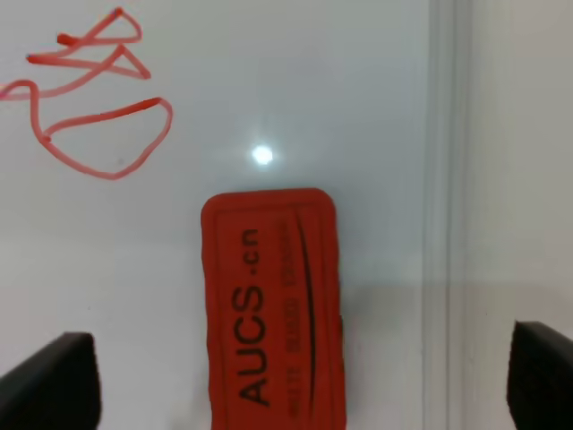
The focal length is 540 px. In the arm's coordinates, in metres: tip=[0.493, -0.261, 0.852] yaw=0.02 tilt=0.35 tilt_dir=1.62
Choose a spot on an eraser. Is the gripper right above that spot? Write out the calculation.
Eraser: at (269, 241)
Where the gripper would land: (299, 280)
Error right in the image ~ -0.012 m
Error up in the image ~ 0.016 m
Image right, in the arm's axes = (cos(yaw), sin(yaw)) = (cos(0.02), sin(0.02)) = (1.000, 0.020)
Image up, in the arm's axes = (-sin(yaw), cos(yaw)) = (-0.020, 1.000)
Move = error right * image right + error up * image up = -0.012 * (1.000, 0.020) + 0.016 * (-0.020, 1.000) = (-0.012, 0.016) m
Target = tip + move = (0.493, -0.261) + (-0.012, 0.016) = (0.481, -0.245) m
Length of the move = sqrt((-0.012)**2 + 0.016**2) = 0.02000 m
Lined up (within 0.02 m)? 0.02000 >= 0.02, so no
